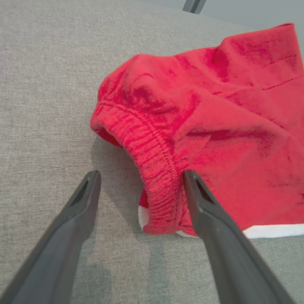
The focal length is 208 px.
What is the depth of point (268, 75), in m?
0.184
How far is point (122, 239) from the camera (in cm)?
14.6
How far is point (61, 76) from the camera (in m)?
0.189
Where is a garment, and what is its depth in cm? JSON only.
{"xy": [236, 139], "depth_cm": 13.5}
